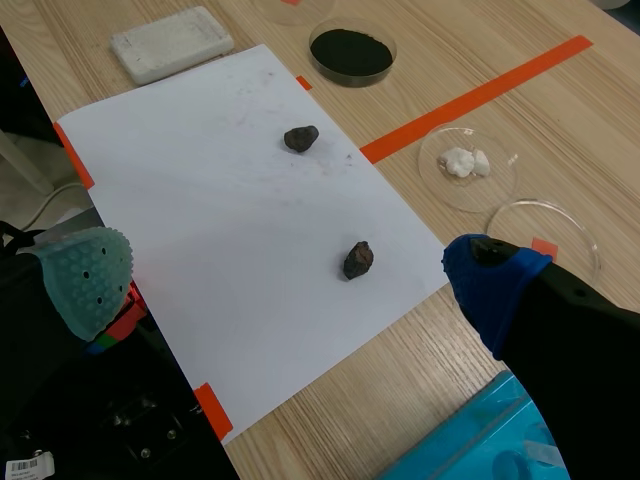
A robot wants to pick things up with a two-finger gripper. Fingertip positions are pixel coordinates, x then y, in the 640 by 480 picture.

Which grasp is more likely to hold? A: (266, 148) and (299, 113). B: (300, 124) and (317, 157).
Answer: B

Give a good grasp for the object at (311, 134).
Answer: [[298, 165], [304, 122]]

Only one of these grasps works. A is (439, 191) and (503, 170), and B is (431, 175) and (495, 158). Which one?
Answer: B

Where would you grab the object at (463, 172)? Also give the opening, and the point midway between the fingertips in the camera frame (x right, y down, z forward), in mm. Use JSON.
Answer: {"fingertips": [[432, 172], [494, 160]], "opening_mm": 60, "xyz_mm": [120, -62, 340]}

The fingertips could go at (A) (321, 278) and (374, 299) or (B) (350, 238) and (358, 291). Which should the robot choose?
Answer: B

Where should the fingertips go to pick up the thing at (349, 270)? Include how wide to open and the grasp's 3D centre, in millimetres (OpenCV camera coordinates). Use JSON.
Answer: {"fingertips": [[332, 254], [383, 274]], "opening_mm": 41, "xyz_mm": [23, 20, 290]}

